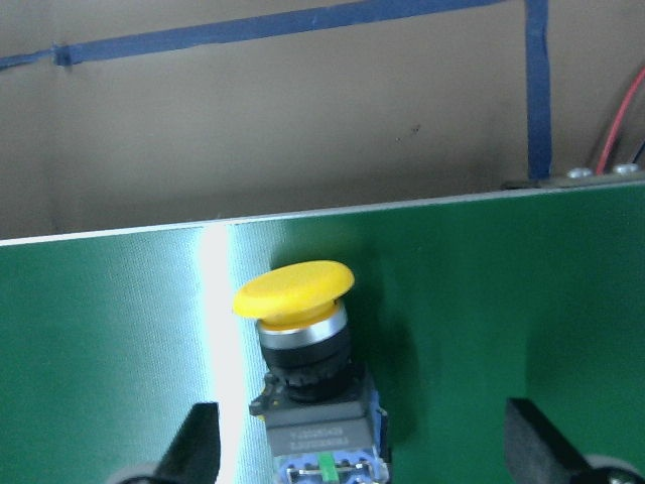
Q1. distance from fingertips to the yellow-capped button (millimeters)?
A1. 52 mm

